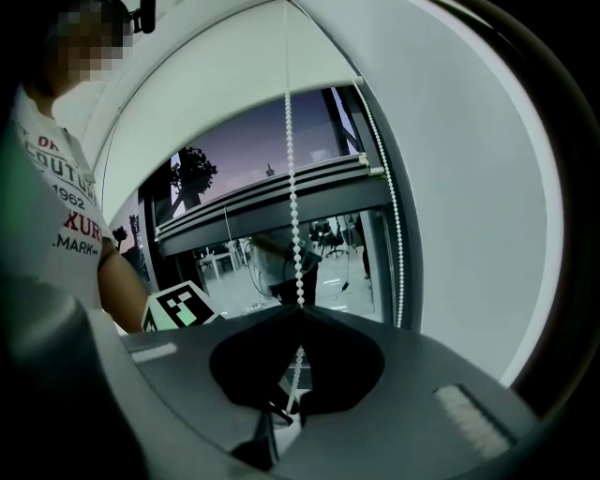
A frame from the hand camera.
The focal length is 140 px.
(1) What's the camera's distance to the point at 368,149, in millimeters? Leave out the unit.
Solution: 287
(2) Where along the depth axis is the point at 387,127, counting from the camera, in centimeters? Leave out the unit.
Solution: 24.9
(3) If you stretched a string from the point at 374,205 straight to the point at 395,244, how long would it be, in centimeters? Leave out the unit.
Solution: 12.5
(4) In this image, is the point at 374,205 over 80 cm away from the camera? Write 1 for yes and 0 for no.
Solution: 0
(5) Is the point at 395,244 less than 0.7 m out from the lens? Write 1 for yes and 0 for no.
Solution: 1
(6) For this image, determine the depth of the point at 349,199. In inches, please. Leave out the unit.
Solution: 12.6
